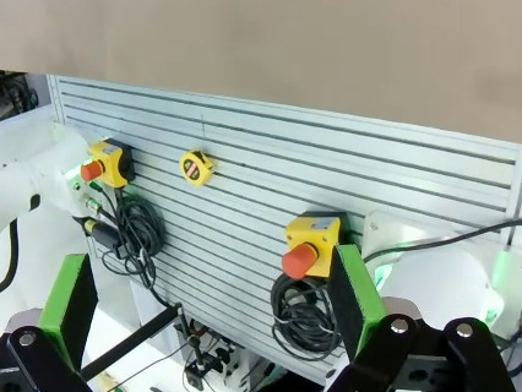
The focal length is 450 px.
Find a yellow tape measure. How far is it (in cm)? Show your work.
Position in the image: (197, 167)
Edge pixels: (184, 155), (209, 180)
Apparent span = √((209 − 184)² + (180 − 155)²) = 35 px
Physical span ≈ 6.1 cm
Distance = focal length × physical span / apparent span = 450 × 6.1 / 35 = 78.4 cm
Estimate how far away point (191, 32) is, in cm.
48.7
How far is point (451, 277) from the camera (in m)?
0.445
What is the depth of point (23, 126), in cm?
200.9
